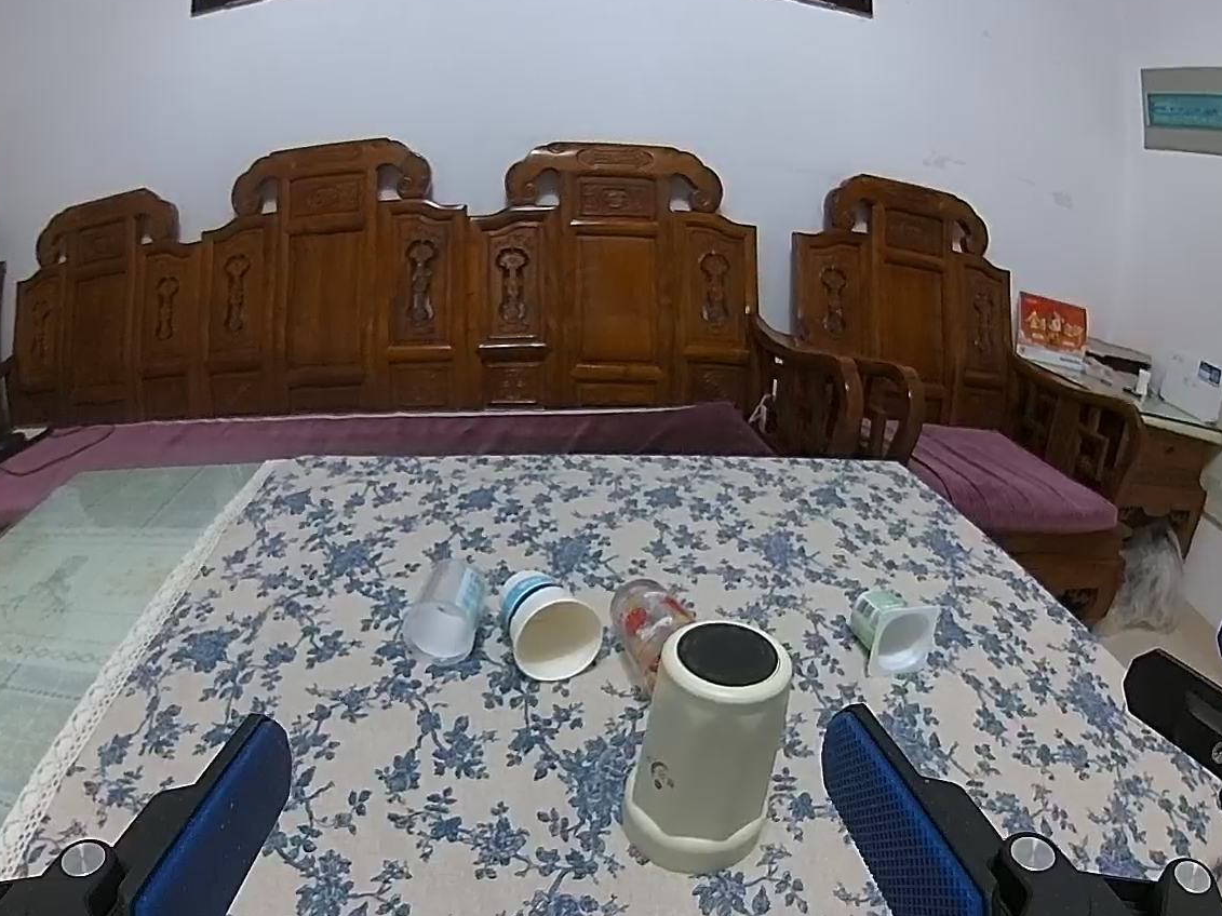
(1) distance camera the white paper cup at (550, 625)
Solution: That's 50.6 cm.
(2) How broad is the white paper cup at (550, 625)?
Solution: 9.2 cm, roughly.
